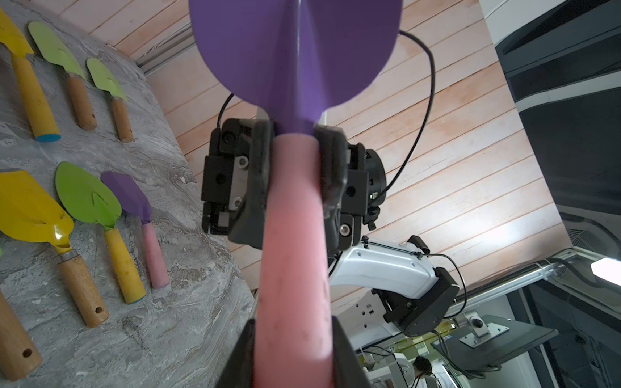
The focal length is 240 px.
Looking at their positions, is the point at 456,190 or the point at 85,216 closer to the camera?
the point at 85,216

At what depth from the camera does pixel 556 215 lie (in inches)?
29.28

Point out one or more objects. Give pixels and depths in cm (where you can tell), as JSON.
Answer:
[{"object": "pink handle", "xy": [292, 270]}, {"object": "purple blade", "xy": [296, 36], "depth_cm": 9.4}]

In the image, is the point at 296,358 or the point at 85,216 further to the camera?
the point at 85,216

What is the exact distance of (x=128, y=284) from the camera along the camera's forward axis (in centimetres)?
32.2

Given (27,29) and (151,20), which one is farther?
(151,20)

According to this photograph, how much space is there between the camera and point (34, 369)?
0.662 ft

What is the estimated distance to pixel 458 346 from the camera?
73.0cm

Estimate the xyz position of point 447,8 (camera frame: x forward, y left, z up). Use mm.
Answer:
(662, -359, 460)

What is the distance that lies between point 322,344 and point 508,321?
0.902 metres

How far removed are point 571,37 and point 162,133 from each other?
8.617ft

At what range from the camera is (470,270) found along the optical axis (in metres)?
0.768

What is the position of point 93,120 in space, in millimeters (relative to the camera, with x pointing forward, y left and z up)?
(369, 352, 111)

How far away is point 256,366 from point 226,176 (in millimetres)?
134

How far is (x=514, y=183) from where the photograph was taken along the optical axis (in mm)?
730

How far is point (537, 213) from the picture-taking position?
2.434 feet

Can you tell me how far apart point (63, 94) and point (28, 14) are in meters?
0.136

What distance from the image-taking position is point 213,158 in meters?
0.179
